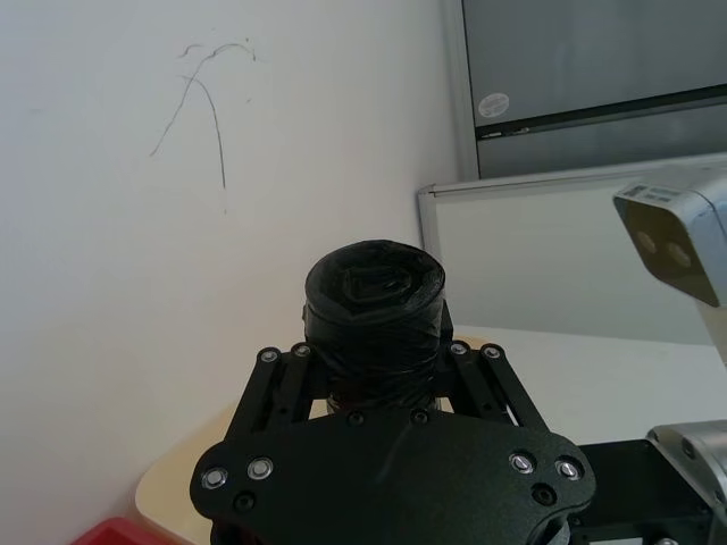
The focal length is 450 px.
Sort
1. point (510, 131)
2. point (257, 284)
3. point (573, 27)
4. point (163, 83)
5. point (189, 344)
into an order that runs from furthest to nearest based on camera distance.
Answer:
point (510, 131)
point (573, 27)
point (257, 284)
point (189, 344)
point (163, 83)

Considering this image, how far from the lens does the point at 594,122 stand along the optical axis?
104.3 cm

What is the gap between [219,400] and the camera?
48.6 cm

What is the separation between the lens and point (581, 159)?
1082 mm

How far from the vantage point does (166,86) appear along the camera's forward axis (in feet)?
1.243

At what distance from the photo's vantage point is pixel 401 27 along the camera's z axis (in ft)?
2.573

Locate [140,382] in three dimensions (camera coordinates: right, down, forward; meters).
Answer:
(-0.200, 0.097, 0.400)

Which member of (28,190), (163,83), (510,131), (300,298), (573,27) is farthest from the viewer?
(510,131)

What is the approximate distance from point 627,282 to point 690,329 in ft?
0.412

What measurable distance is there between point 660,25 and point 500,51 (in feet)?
1.079

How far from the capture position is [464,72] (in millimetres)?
1074

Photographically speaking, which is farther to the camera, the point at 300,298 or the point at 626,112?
the point at 626,112

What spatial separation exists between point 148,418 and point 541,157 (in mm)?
1053

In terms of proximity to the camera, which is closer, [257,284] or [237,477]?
[237,477]

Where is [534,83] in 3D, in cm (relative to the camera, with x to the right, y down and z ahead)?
(41.5, -46.2, 107.2)

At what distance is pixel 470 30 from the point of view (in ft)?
3.591

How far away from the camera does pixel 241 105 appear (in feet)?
1.491

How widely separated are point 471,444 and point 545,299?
0.796 meters

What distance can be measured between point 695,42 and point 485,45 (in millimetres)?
433

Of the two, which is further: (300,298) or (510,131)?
(510,131)

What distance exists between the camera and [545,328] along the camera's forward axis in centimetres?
85.7

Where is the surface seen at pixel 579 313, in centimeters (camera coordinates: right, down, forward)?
(40.0, 7.3, 81.9)

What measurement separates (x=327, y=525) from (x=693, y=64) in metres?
1.204
